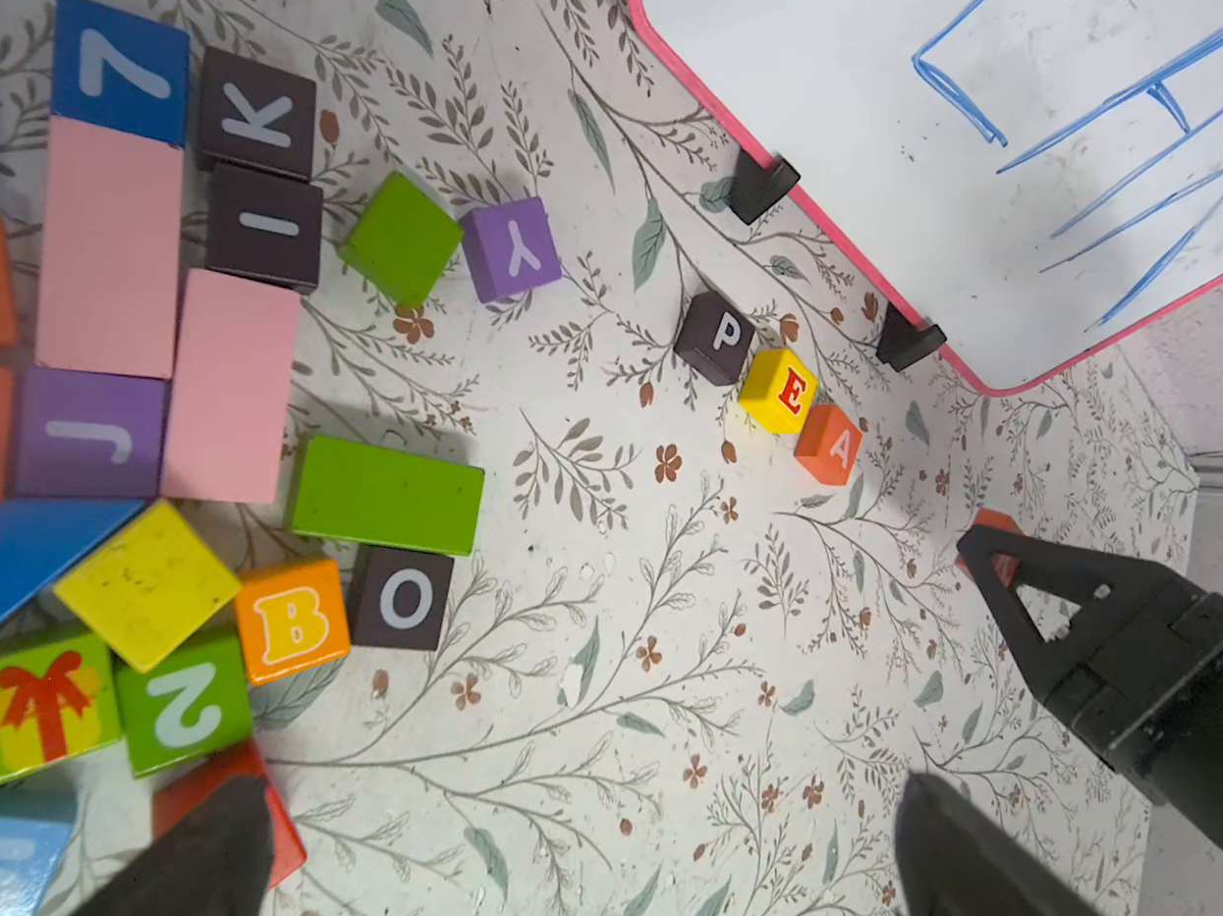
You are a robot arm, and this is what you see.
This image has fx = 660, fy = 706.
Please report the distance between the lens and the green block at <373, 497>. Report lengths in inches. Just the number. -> 8.4
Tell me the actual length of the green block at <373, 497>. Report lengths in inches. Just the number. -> 2.3
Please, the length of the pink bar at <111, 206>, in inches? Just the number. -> 2.4
